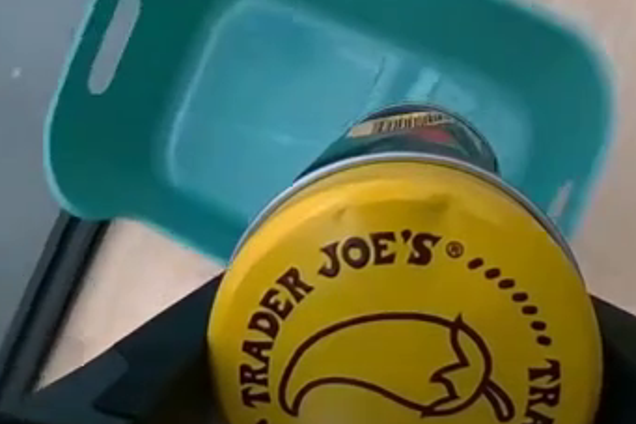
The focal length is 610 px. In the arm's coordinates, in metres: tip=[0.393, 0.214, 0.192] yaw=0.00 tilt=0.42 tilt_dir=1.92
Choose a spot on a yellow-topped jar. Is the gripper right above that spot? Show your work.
Yellow-topped jar: at (401, 348)
Spot straight below the gripper: (383, 305)
Offset right in the picture ≈ 0.004 m
Offset up in the picture ≈ 0.001 m
Picture right, in the arm's axes = (cos(yaw), sin(yaw)) = (cos(0.00), sin(0.00)) = (1.000, 0.000)
Picture up, in the arm's axes = (-sin(yaw), cos(yaw)) = (0.000, 1.000)
Move = offset right * picture right + offset up * picture up = 0.004 * (1.000, 0.000) + 0.001 * (0.000, 1.000) = (0.004, 0.001) m
New position = tip + move = (0.393, 0.214) + (0.004, 0.001) = (0.397, 0.215) m
Distance to move = sqrt(0.004^2 + 0.001^2) = 0.004 m
Lined up (within 0.02 m)? 0.004 < 0.02, so yes
